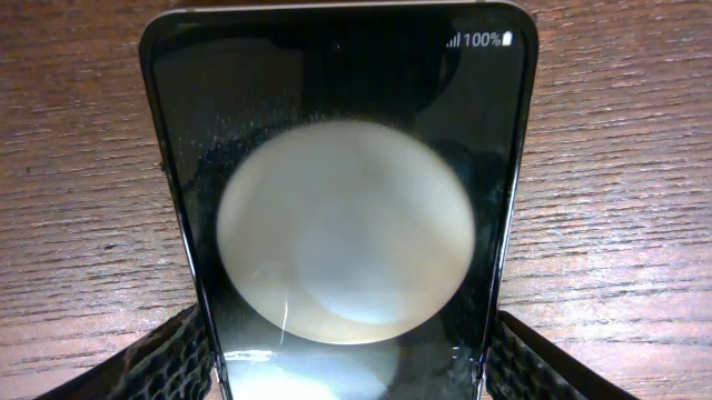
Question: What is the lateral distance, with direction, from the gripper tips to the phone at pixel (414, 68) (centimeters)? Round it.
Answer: 1 cm to the right

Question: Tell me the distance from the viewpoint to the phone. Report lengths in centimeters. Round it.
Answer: About 7 cm

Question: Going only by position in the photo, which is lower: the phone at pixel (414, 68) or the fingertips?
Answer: The fingertips

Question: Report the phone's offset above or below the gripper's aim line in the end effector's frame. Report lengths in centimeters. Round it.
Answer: 6 cm up

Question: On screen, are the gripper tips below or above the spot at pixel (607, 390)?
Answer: Above

